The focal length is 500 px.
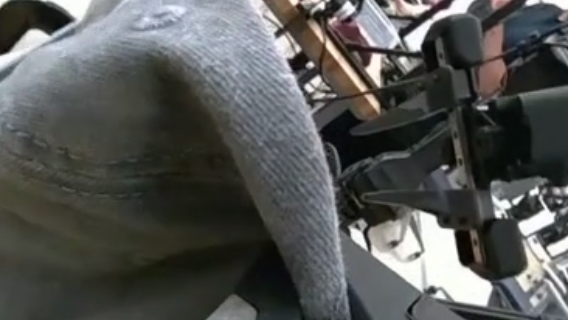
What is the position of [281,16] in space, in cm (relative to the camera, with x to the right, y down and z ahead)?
(-0.9, -46.5, 164.0)

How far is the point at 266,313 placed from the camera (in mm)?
68

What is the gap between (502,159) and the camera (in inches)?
13.94

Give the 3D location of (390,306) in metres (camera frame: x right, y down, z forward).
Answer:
(0.015, 0.021, 0.071)

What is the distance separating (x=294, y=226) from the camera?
0.254 feet

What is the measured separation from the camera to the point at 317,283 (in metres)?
0.077

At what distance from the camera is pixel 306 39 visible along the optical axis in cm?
165.5

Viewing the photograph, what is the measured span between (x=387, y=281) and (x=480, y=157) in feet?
1.003

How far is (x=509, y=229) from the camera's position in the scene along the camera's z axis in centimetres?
35.3

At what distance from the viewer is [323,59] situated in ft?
5.477

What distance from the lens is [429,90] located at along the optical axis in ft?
1.196

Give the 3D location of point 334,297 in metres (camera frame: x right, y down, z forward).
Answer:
(0.008, 0.021, 0.077)

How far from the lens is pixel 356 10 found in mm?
1513

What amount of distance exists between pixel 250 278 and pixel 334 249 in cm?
1.4
